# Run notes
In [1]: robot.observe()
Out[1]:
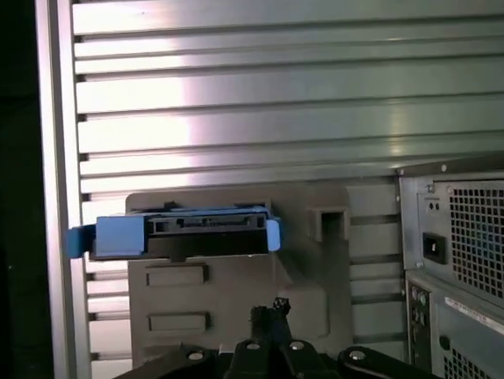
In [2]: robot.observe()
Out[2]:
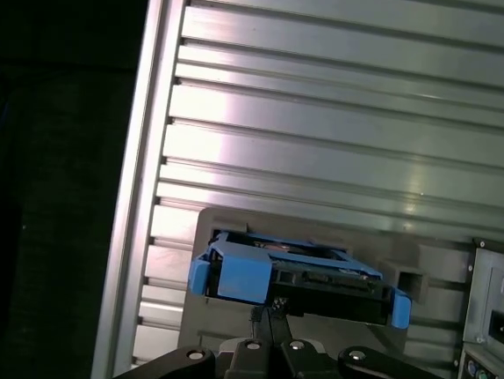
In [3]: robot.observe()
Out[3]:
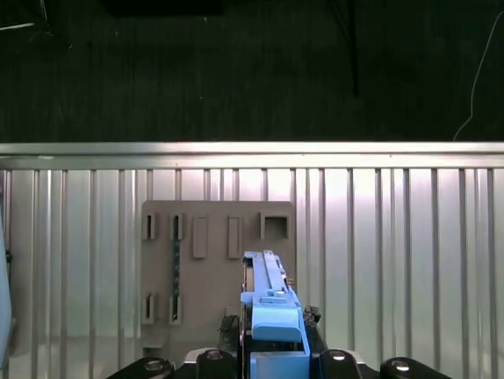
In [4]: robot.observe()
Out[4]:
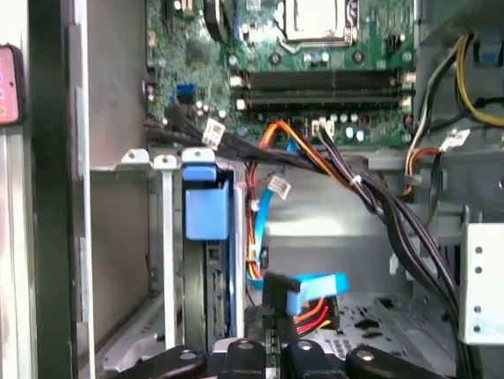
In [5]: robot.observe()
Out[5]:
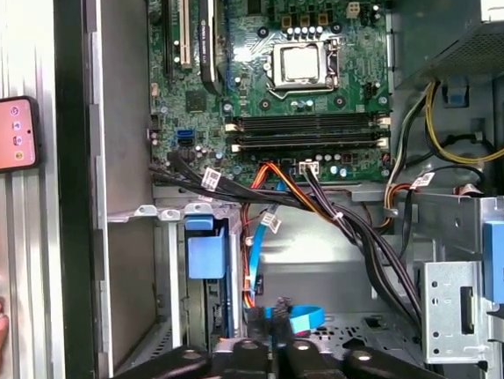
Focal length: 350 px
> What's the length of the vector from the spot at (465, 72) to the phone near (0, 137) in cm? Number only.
47
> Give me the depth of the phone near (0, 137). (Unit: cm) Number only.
37
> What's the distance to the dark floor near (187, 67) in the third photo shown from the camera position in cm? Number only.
129
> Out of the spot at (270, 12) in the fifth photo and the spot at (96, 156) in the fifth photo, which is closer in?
spot at (96, 156) in the fifth photo
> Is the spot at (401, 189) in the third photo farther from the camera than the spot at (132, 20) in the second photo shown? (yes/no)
No
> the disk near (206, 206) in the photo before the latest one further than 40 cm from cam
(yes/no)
No
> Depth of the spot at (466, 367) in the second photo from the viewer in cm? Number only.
33
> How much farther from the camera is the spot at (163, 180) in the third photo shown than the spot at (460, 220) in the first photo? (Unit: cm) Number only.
21
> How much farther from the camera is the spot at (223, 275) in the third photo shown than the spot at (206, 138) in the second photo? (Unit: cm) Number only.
13
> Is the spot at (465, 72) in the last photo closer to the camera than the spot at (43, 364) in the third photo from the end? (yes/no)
Yes
